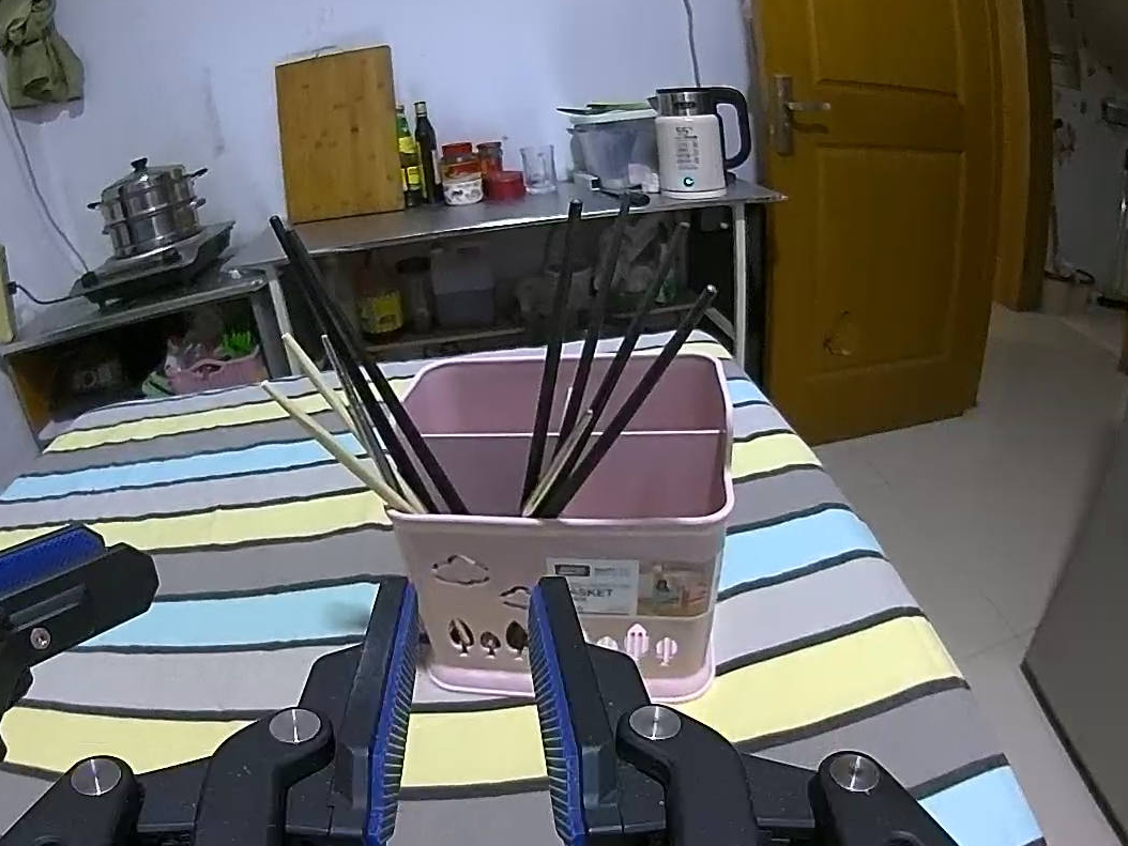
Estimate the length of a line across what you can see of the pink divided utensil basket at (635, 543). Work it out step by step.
Physical size: about 13.8 cm
Opposite edges: (393, 525), (726, 525)
Size in the image = 726 - 393 = 333 px
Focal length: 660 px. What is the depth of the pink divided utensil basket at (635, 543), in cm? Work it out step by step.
Distance = focal length * physical size / size in the image = 660 * 13.8 / 333 = 27.4 cm
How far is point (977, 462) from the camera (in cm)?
147.0
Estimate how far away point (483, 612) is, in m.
0.30
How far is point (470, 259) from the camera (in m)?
1.64
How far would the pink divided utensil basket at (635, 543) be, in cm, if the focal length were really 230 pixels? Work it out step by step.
Distance = focal length * physical size / size in the image = 230 * 13.8 / 333 = 9.5 cm
